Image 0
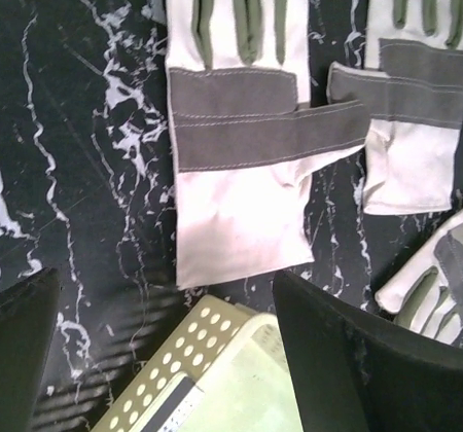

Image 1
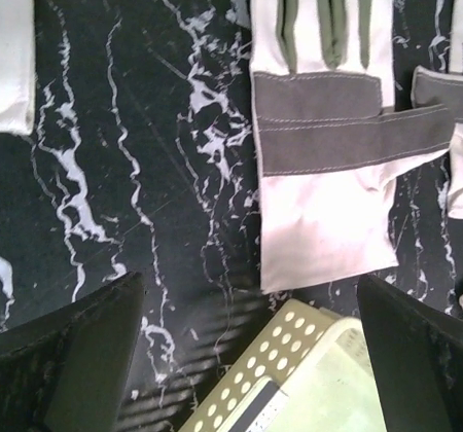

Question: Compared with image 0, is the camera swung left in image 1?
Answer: yes

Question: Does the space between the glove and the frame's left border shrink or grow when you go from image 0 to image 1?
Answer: grow

